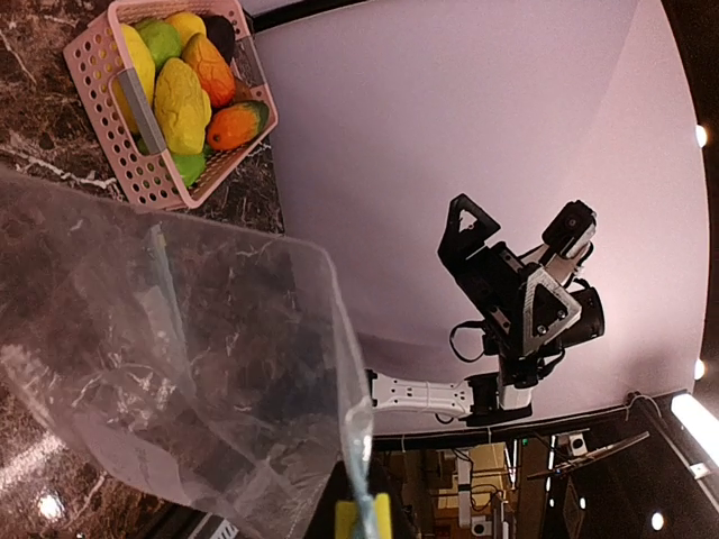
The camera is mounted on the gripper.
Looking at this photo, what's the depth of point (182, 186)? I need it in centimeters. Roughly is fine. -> 32 centimeters
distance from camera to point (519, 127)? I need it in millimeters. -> 684 millimeters
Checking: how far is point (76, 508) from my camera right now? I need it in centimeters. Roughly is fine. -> 22 centimeters
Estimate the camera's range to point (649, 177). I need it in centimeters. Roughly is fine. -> 63 centimeters
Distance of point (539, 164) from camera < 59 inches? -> yes
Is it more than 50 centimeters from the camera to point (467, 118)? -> yes
